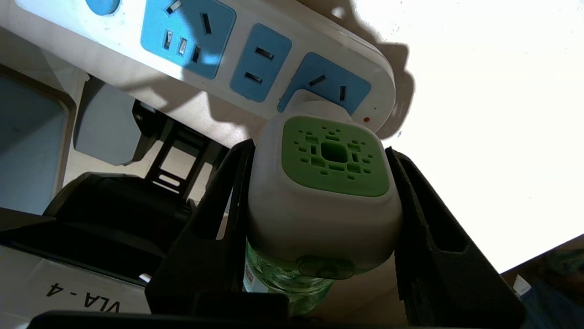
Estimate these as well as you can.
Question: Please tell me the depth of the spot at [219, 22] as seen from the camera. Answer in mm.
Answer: From the lens, the spot at [219, 22] is about 137 mm away.

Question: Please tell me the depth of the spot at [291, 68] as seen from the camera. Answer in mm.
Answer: From the lens, the spot at [291, 68] is about 147 mm away.

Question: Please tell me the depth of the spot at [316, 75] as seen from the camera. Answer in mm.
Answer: From the lens, the spot at [316, 75] is about 147 mm away.

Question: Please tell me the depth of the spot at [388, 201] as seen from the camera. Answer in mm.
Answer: From the lens, the spot at [388, 201] is about 82 mm away.

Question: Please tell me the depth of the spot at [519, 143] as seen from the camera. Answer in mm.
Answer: From the lens, the spot at [519, 143] is about 197 mm away.

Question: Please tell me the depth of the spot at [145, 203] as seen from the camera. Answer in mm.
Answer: From the lens, the spot at [145, 203] is about 404 mm away.

